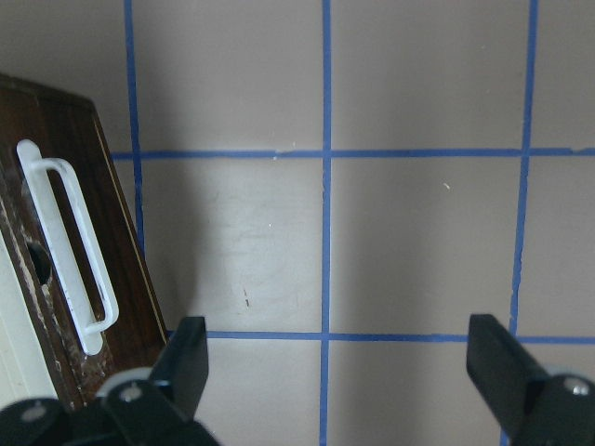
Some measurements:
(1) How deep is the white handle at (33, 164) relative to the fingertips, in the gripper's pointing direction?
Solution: roughly 22.5 cm
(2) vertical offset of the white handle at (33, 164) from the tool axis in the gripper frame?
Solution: up by 4.1 cm
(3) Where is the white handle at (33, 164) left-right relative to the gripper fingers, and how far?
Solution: left by 25.2 cm
